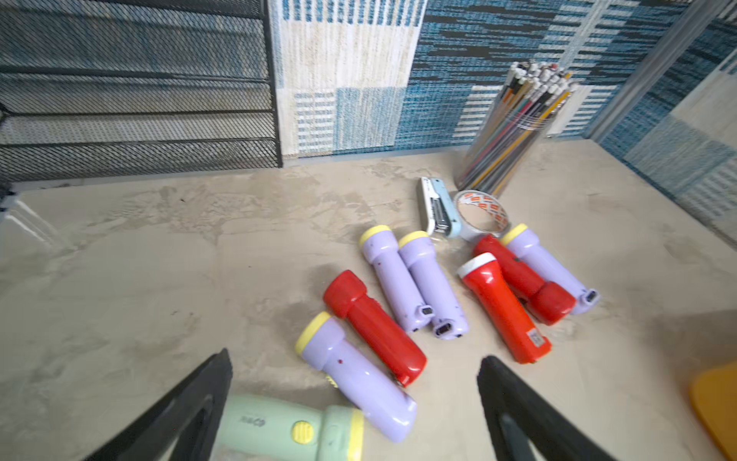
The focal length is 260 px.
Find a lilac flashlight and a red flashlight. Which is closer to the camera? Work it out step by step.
Lilac flashlight: at (387, 407), depth ~ 22.5 cm
Red flashlight: at (346, 298), depth ~ 27.5 cm
Depths: 22.5 < 27.5
Answer: lilac flashlight
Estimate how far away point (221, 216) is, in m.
0.364
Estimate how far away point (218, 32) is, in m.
0.331
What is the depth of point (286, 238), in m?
0.353
